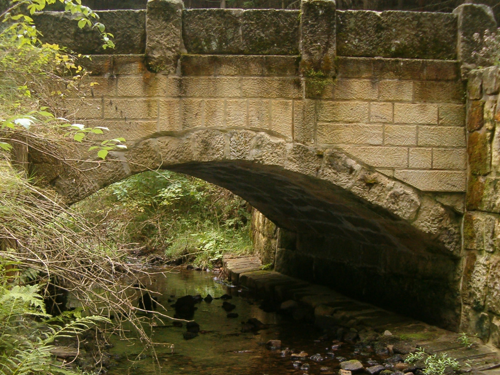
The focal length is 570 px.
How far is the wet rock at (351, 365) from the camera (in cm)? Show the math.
Edge pixels: (340, 368), (362, 364)
Real size ≈ 19.3 cm
Size in pixels = √((362 − 340)² + (368 − 364)²) = 22 px
Distance from the camera = focal length × real size / size in pixels = 570 × 19.3 / 22 = 500.0 cm
